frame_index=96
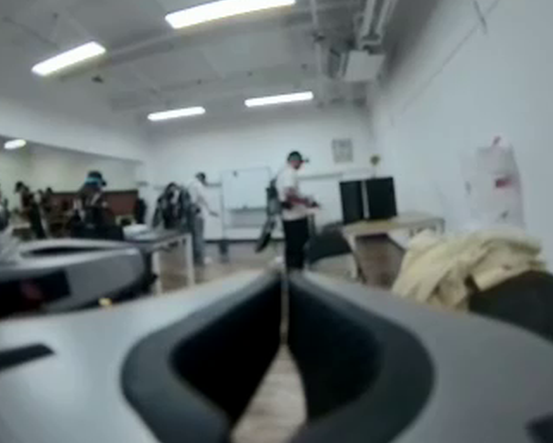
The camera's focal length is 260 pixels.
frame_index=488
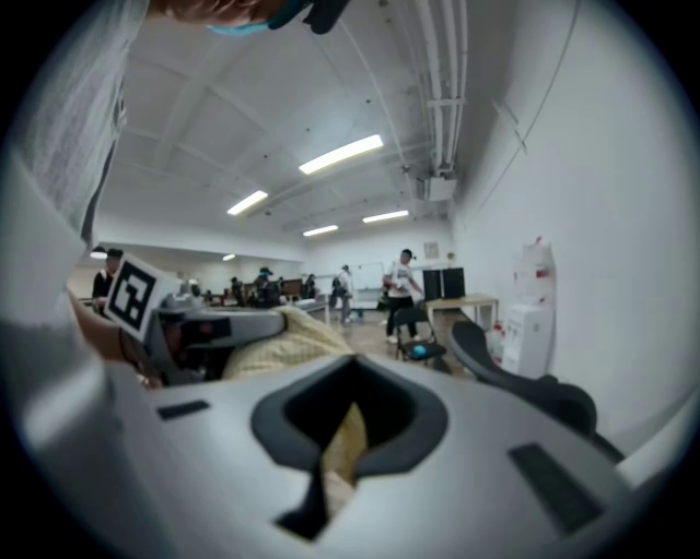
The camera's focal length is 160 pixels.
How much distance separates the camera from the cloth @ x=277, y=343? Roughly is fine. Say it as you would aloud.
fifteen centimetres

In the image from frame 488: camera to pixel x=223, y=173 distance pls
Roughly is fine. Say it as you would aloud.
two hundred sixty-six centimetres

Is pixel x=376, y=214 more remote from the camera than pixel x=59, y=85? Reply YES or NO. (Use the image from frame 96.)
NO

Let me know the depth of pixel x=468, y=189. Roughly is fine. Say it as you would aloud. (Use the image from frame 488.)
two hundred forty-five centimetres

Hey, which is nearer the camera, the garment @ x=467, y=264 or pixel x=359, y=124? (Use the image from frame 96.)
the garment @ x=467, y=264

